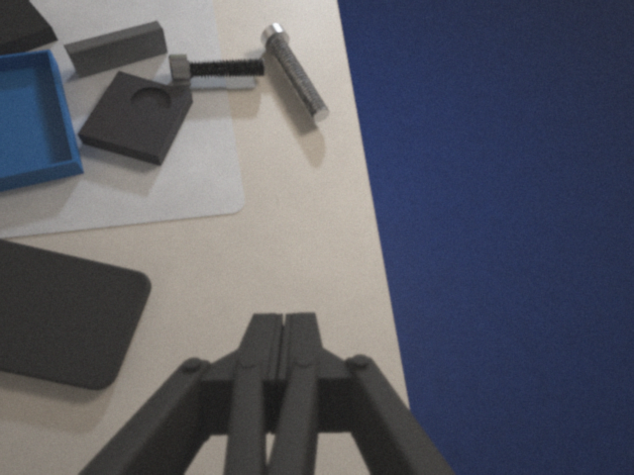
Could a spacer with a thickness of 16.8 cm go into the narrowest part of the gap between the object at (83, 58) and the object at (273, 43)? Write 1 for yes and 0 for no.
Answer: 0
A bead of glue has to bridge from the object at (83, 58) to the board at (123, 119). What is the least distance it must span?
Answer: About 1.5 cm
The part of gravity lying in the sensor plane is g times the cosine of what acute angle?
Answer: About 63 degrees
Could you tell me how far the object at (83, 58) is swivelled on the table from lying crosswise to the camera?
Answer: About 34 degrees
